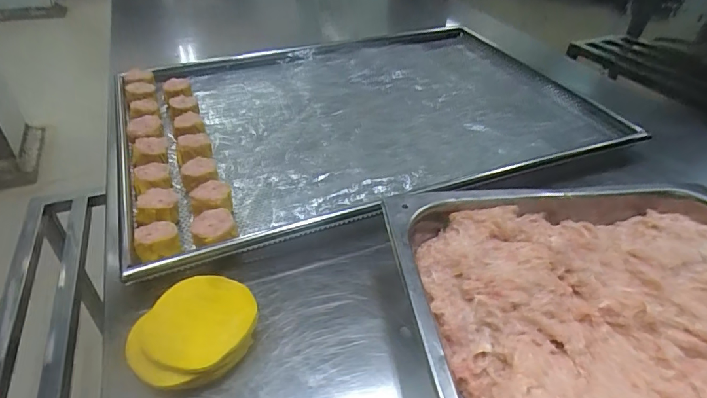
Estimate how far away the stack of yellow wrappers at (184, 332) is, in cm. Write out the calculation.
Opposite edges: (128, 332), (254, 331)
Real span ≈ 9.5 cm
Span in the image = √((254 - 128)² + (332 - 331)²) = 126 px
Focal length ≈ 440 px
Distance = focal length · real span / span in the image = 440 · 9.5 / 126 = 33.2 cm
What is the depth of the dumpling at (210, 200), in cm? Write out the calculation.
Opposite edges: (189, 200), (232, 194)
Real span ≈ 4.4 cm
Span in the image = √((232 - 189)² + (200 - 194)²) = 43 px
Distance = focal length · real span / span in the image = 440 · 4.4 / 43 = 45.0 cm
